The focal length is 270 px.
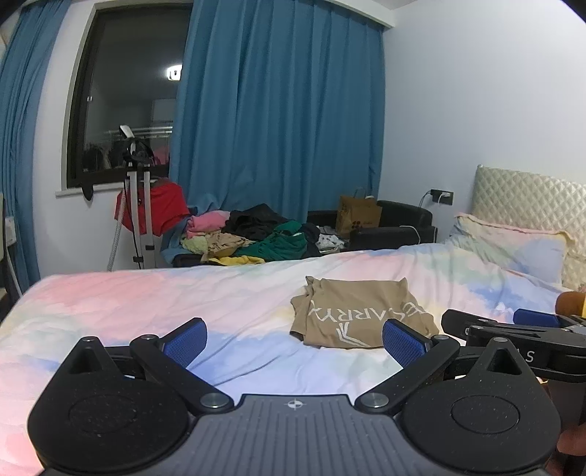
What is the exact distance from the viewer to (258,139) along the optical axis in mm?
1673

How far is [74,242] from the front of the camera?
1337 mm

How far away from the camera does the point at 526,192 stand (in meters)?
0.960

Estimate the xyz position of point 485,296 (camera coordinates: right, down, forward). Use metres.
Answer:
(0.538, 0.123, 0.635)

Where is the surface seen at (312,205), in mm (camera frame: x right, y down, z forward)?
(120, -346, 1971)

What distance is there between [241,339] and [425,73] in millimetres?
2077

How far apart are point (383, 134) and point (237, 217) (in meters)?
1.414

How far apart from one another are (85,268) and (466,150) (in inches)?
100.66

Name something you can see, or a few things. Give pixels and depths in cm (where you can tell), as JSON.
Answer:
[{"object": "black sofa", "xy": [396, 223]}, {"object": "pillow", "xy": [513, 245], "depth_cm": 94.1}, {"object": "brown paper bag", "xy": [357, 220], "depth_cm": 182.8}, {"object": "tan T-shirt", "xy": [361, 313], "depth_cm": 50.6}, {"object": "tripod", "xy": [134, 204], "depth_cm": 101.3}, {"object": "pastel bedspread", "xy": [147, 304], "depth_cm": 52.9}]

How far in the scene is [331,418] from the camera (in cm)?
5.4

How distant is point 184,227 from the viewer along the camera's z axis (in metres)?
1.443

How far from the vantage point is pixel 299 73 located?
63.72 inches

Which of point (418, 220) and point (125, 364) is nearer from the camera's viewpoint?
point (125, 364)

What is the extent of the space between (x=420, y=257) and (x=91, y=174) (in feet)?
6.299

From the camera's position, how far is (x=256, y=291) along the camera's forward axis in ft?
2.113

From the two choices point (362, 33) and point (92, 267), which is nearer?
point (92, 267)

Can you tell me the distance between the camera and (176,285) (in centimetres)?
62.9

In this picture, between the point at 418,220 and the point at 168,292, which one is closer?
the point at 168,292
